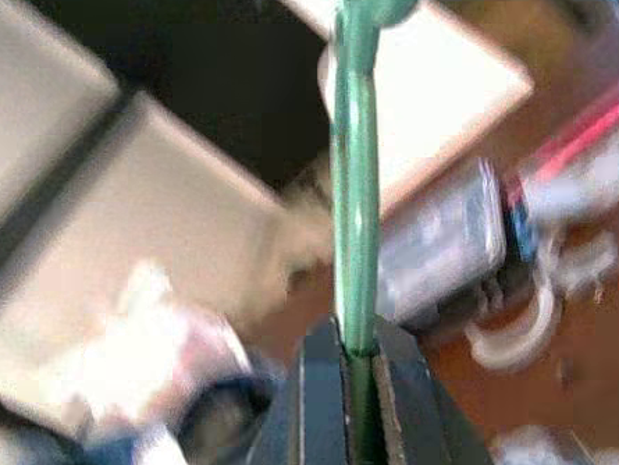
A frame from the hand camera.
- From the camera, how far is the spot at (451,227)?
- approx. 39 cm
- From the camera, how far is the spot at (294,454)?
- approx. 7 cm
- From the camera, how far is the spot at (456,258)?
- approx. 37 cm
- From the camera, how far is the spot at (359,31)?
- approx. 8 cm
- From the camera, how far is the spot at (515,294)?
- approx. 36 cm
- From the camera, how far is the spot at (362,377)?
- approx. 9 cm
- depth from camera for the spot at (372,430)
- approx. 8 cm
